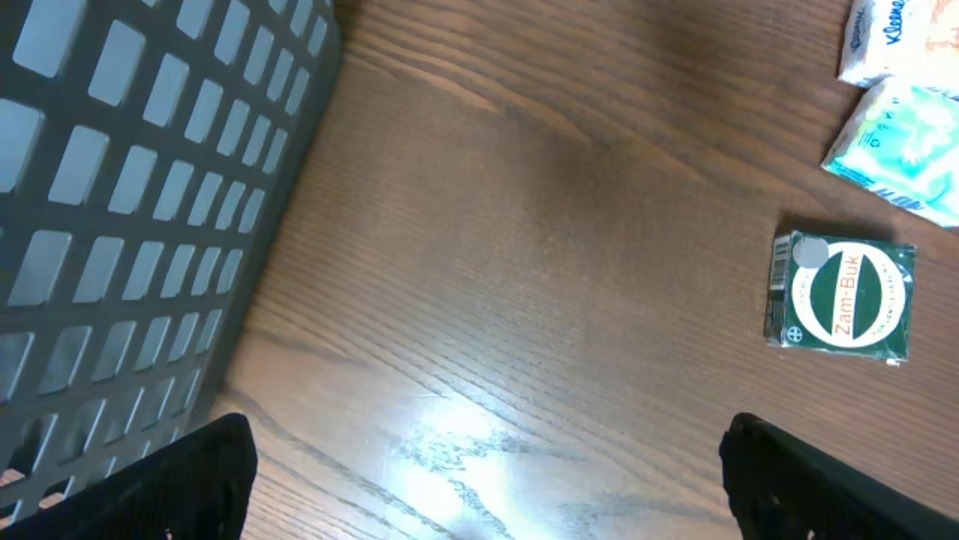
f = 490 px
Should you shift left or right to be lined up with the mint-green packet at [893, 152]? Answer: Hmm, right.
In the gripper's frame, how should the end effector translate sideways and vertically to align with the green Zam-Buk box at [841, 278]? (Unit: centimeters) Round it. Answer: Go 19 centimeters to the right and 4 centimeters down.
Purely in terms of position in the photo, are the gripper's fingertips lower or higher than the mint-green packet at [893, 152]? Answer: The gripper's fingertips are lower in the photo.
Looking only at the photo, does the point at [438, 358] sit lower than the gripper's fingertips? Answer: No.
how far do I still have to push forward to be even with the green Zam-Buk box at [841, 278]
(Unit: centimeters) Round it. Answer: About 16 centimeters, forward only.
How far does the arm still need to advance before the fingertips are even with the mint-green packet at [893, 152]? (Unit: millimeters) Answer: Something like 184 millimeters.
